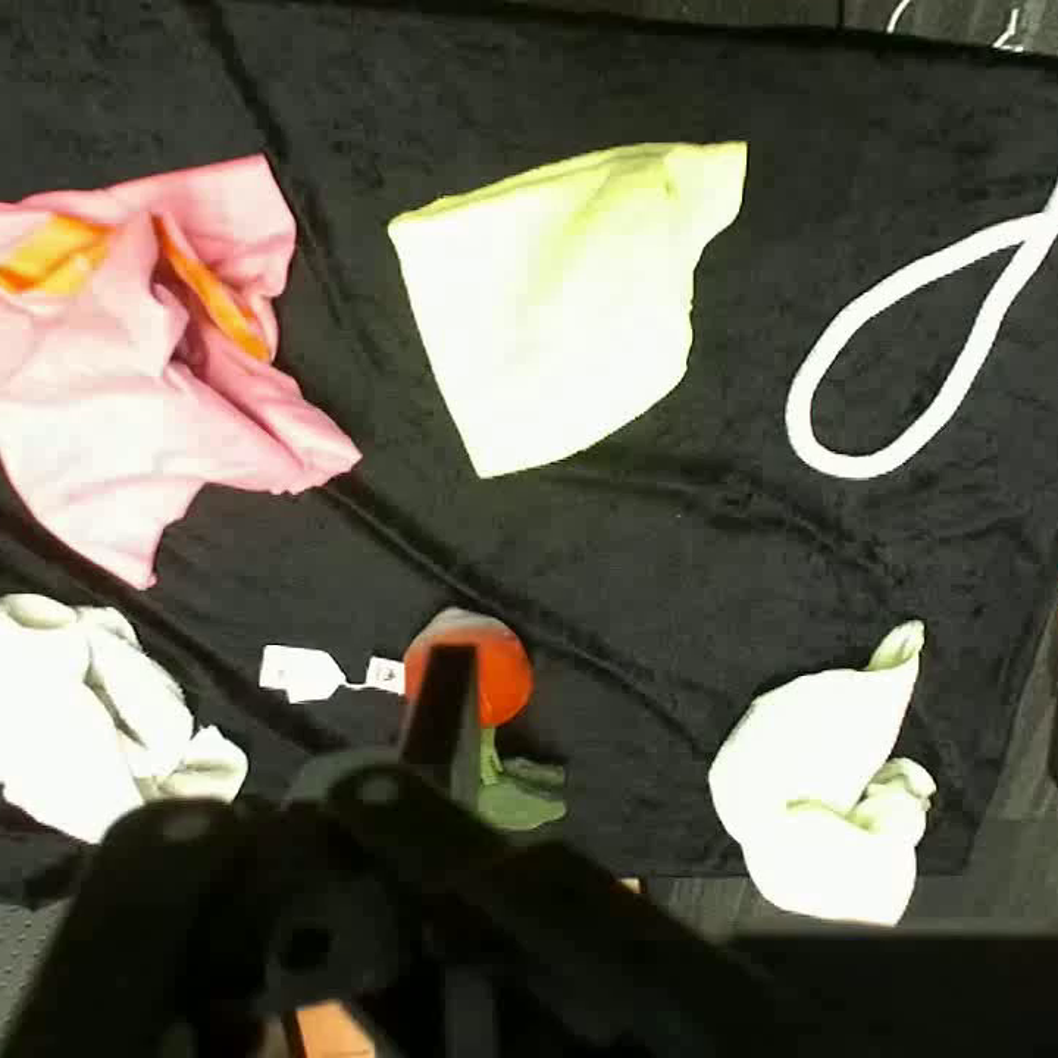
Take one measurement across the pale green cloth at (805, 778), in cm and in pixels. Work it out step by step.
Real span ≈ 16.2 cm
Edges: (708, 785), (925, 771)
Span in pixels = √((925 - 708)² + (785 - 771)²) = 217 px
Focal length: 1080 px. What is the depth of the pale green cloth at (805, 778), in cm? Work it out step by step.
Depth = focal length · real span / span in pixels = 1080 · 16.2 / 217 = 80.6 cm
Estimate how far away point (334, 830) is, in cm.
11.1
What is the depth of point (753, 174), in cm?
60.1
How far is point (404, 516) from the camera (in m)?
0.68
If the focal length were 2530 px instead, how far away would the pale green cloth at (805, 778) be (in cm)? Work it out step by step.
Depth = focal length · real span / span in pixels = 2530 · 16.2 / 217 = 188.9 cm
